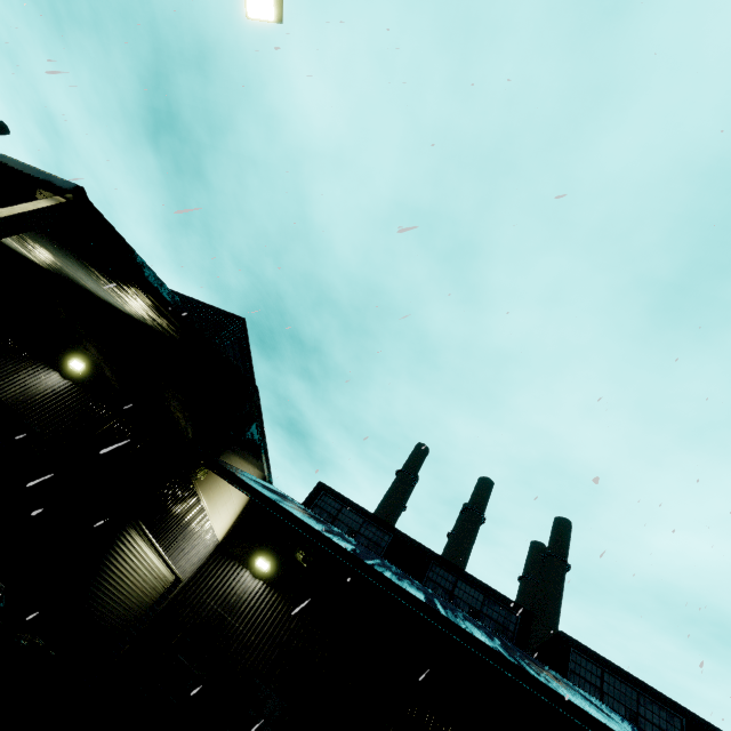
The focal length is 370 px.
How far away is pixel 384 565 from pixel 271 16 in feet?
41.1

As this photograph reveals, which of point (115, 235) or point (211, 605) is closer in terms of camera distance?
point (115, 235)

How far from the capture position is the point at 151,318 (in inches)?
378

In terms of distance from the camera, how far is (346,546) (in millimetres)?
8617

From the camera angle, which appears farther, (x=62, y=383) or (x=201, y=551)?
(x=201, y=551)

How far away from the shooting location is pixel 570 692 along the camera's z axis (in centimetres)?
784

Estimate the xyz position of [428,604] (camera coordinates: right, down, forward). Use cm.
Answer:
(122, 460, 703)

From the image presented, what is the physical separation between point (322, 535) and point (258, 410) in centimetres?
497

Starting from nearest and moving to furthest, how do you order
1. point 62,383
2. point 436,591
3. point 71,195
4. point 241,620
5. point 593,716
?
point 71,195 → point 593,716 → point 62,383 → point 241,620 → point 436,591

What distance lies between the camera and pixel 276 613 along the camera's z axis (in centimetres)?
1184

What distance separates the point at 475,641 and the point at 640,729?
839cm

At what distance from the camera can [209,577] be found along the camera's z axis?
40.8ft

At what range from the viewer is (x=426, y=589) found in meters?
11.4

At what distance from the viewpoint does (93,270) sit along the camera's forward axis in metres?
8.35

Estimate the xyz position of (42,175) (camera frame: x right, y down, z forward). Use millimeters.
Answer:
(-4662, -2748, 5281)

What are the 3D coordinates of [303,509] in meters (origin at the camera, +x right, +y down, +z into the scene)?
(-2.04, 4.73, 11.98)

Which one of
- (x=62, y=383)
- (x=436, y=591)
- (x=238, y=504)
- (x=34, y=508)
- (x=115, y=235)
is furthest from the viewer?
(x=436, y=591)

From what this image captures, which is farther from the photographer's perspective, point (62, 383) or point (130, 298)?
point (62, 383)

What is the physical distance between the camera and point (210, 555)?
12.9 metres

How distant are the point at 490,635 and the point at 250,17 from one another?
1472 cm

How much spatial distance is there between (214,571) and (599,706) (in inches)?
457

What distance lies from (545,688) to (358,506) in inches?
478

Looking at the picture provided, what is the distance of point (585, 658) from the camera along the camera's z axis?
47.1ft
